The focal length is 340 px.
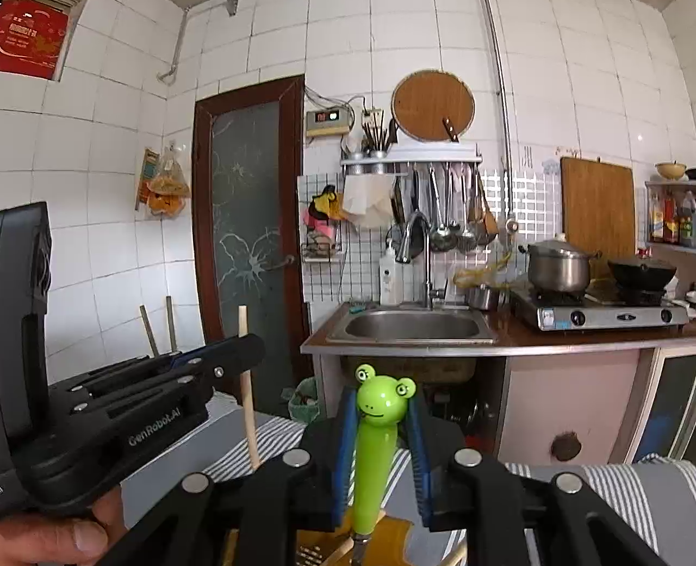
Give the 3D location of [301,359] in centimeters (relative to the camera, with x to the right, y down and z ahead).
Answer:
(-24.0, 38.5, 166.5)

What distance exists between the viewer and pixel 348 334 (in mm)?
1066

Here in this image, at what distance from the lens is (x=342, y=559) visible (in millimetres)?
163

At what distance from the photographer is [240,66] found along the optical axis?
1.474 metres

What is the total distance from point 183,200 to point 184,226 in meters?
0.145

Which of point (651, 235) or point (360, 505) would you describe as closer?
point (360, 505)

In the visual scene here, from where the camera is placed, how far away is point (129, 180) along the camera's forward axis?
4.664 ft

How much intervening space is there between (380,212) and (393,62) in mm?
769

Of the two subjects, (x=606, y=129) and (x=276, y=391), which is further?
(x=276, y=391)

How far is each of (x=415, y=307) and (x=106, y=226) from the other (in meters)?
1.509

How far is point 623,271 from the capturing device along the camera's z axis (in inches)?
37.13

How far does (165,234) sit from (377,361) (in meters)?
1.437

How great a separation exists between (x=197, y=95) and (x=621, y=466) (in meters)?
2.217

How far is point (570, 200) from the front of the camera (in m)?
1.236

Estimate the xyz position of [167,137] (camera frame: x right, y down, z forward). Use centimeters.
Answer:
(-106.6, -85.3, 161.5)

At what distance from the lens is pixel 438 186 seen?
131.9cm

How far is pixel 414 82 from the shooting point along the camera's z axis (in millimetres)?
1306

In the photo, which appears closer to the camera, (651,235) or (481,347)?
(481,347)

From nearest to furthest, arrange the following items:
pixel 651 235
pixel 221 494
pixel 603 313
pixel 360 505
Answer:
pixel 221 494 → pixel 360 505 → pixel 603 313 → pixel 651 235

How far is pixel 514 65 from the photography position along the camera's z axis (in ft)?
3.946

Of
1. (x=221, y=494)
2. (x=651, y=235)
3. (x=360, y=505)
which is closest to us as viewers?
(x=221, y=494)

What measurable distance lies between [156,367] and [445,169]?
53.76 inches

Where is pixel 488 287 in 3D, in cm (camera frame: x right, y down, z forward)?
(57.9, 1.4, 129.8)
